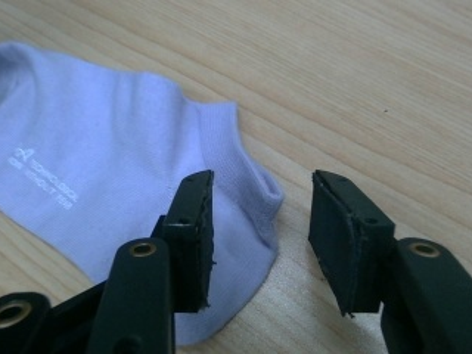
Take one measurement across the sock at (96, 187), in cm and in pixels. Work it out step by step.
Actual size ≈ 8.1 cm
Opposite edges: (53, 245), (176, 84)
Apparent size = sqrt((176 - 53)^2 + (245 - 84)^2) = 203 px
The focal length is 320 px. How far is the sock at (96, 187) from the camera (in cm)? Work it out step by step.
Depth = focal length * actual size / apparent size = 320 * 8.1 / 203 = 12.8 cm
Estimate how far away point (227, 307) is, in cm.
10.7
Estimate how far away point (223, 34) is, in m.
0.17
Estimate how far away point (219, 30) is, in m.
0.17
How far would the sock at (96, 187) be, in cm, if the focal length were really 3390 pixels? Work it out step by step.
Depth = focal length * actual size / apparent size = 3390 * 8.1 / 203 = 135.3 cm
